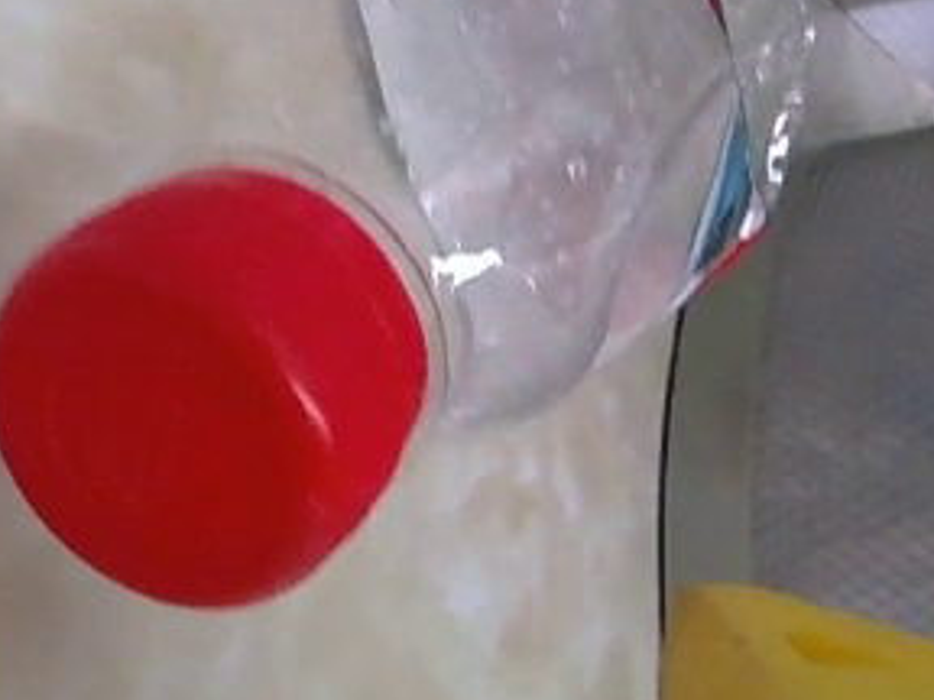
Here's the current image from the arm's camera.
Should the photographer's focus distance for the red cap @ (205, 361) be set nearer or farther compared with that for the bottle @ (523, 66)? nearer
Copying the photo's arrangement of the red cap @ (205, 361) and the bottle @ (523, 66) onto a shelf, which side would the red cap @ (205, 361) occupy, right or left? left
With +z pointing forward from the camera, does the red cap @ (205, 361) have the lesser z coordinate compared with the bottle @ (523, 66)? yes
